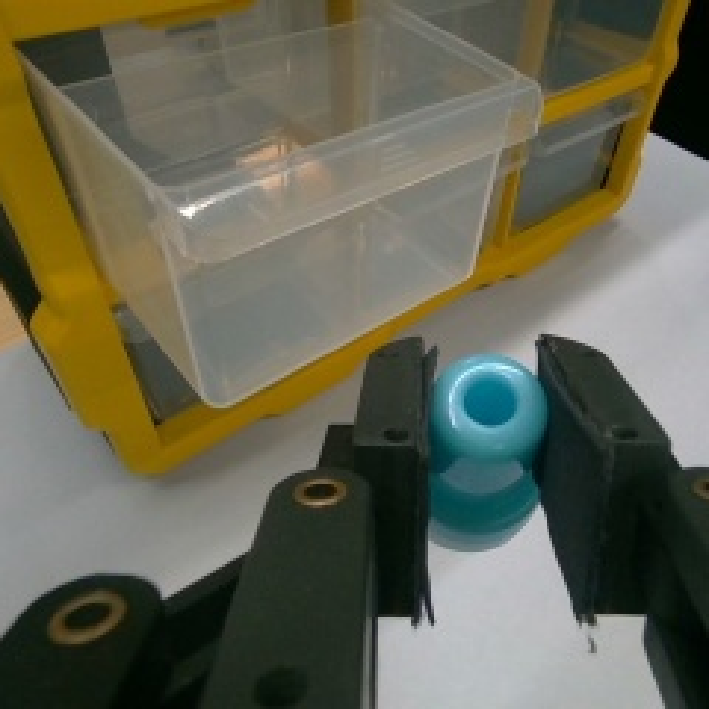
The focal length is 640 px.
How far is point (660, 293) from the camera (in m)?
0.434
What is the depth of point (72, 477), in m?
0.305
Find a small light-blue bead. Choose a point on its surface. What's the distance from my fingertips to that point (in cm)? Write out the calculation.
Where the fingertips would meet: at (472, 391), depth ≈ 11.2 cm
Small light-blue bead: at (488, 444), depth ≈ 9.0 cm
Ahead = object depth − fingertip depth = 9.0 − 11.2 = -2.2 cm
Right of the fingertips ≈ 0.0 cm
Down from the fingertips ≈ 0.6 cm
Straight-line distance = √(ahead² + right² + down²) = √((-2.2)² + 0.0² + 0.6²) = 2.3 cm
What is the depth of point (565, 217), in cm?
44.8
